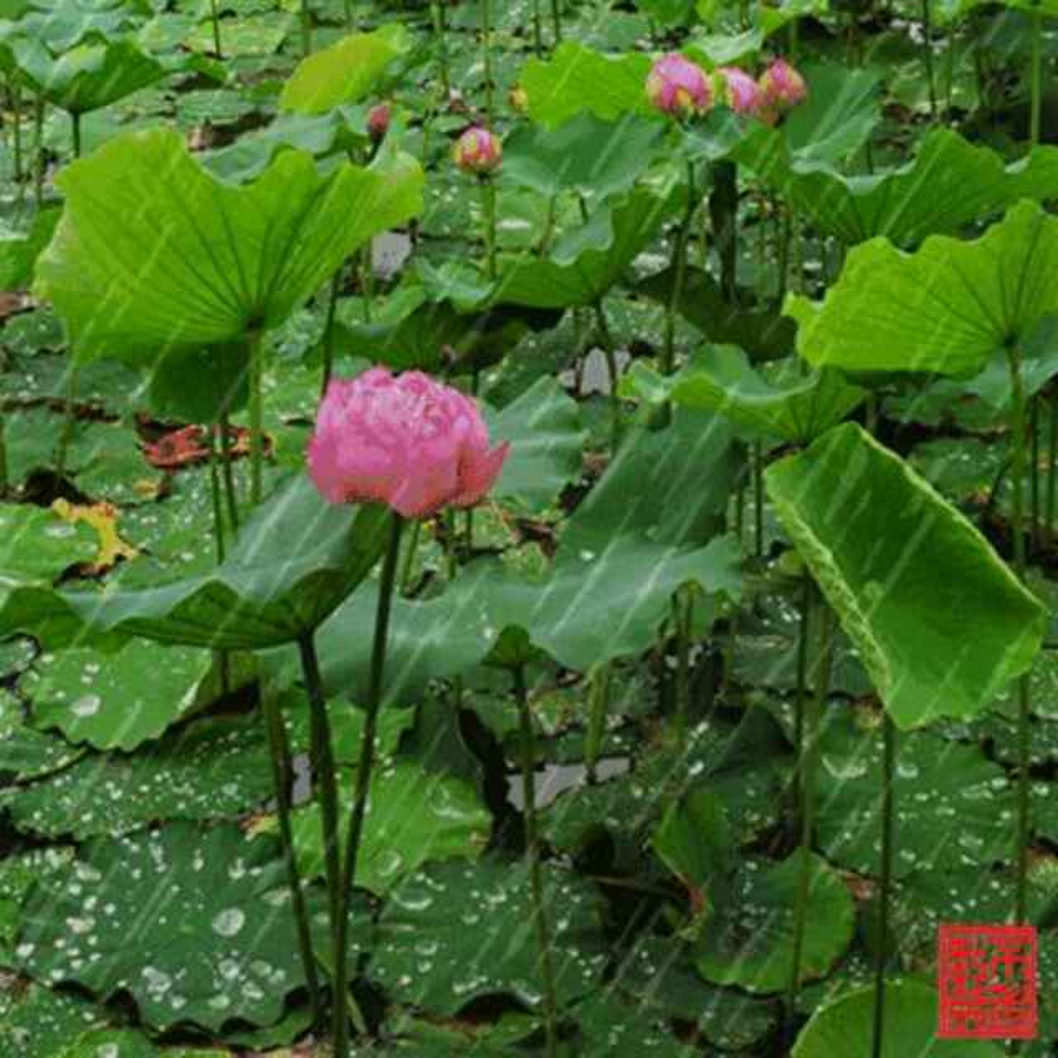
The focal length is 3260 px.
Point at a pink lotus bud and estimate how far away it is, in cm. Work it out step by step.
Location: (402, 443)
Edge pixels: (314, 430), (503, 462)
Span in the image = √((503 − 314)² + (462 − 430)²) = 192 px
Actual span ≈ 16.6 cm
Depth = focal length × actual span ÷ span in the image = 3260 × 16.6 ÷ 192 = 281.9 cm
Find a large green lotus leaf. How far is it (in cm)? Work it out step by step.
Location: (205, 243)
Edge pixels: (37, 276), (420, 197)
Span in the image = √((420 − 37)² + (276 − 197)²) = 391 px
Actual span ≈ 39.4 cm
Depth = focal length × actual span ÷ span in the image = 3260 × 39.4 ÷ 391 = 328.5 cm
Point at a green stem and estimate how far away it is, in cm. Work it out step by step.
Location: (1022, 566)
Edge pixels: (1012, 343), (1022, 918)
Span in the image = √((1022 − 1012)² + (918 − 343)²) = 575 px
Actual span ≈ 57.2 cm
Depth = focal length × actual span ÷ span in the image = 3260 × 57.2 ÷ 575 = 324.3 cm
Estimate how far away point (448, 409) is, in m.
2.850
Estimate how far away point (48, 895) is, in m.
3.637
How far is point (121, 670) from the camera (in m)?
4.100
